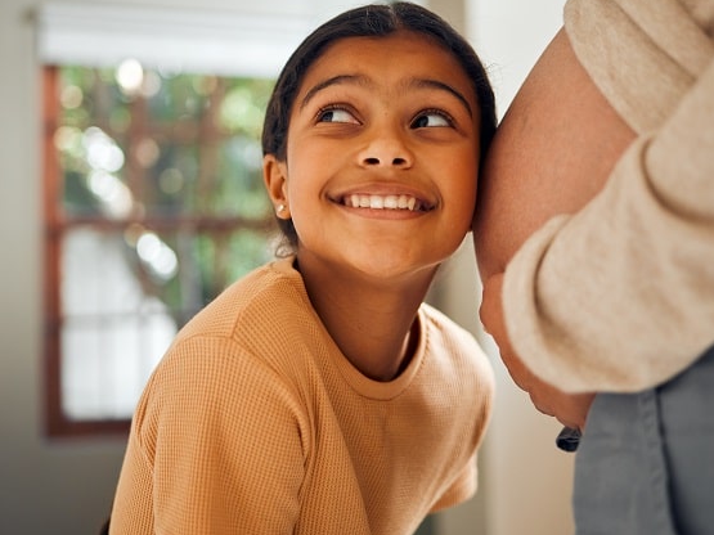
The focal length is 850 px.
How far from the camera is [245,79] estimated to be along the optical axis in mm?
4472

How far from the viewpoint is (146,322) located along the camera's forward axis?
4336 millimetres

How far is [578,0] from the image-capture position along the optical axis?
84 centimetres

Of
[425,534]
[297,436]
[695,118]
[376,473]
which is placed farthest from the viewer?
[425,534]

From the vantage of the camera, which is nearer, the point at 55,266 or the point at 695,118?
the point at 695,118

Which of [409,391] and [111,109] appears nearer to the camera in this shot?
[409,391]

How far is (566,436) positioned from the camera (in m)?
0.94

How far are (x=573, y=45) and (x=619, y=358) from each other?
13.0 inches

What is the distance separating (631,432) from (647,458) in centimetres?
3

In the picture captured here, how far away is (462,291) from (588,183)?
2.29m

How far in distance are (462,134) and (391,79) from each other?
0.11 meters

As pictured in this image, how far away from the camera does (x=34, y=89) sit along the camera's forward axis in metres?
4.07

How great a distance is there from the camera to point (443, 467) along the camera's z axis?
1.24 meters

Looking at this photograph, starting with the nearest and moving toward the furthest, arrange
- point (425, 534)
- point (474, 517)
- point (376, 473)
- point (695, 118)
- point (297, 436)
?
point (695, 118), point (297, 436), point (376, 473), point (474, 517), point (425, 534)

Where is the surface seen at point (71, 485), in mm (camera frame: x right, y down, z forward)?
(-1310, 1003, 4009)

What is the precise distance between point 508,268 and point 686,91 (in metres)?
0.21

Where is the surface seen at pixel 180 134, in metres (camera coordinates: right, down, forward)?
(-0.89, -0.68, 4.39)

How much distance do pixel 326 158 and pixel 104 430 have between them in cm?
350

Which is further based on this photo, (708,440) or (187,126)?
(187,126)

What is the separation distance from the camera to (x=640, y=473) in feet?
2.20

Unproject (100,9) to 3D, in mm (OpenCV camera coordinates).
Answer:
(-1208, -1221, 4120)

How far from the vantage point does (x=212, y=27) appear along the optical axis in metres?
4.30

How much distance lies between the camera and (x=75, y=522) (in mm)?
3984
